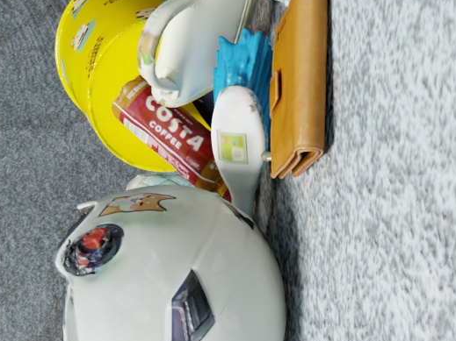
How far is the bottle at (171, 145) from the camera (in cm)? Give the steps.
Opposite edges: (116, 96), (229, 195)
True span ~ 16.3 cm
Span in the image = sqrt((229 - 116)**2 + (195 - 96)**2) = 150 px
Focal length ~ 810 px
Distance from the camera = focal length * true span / span in the image = 810 * 16.3 / 150 = 88.0 cm
